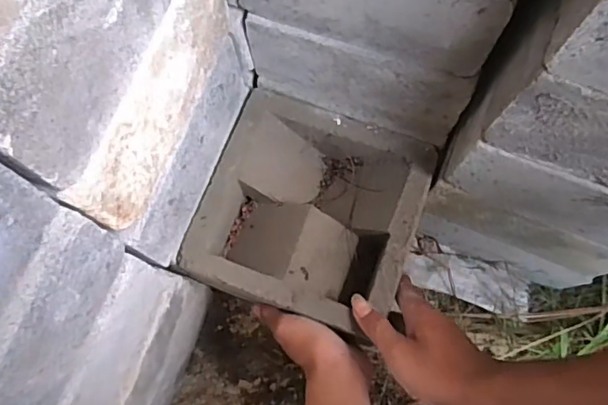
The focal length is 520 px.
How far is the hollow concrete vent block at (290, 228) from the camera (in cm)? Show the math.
Edge pixels: (210, 178), (410, 248)
Actual size: about 21.2 cm
Size in pixels = sqrt((410 - 210)^2 + (248 - 178)^2) = 212 px
Depth = focal length * actual size / size in pixels = 520 * 21.2 / 212 = 52.0 cm
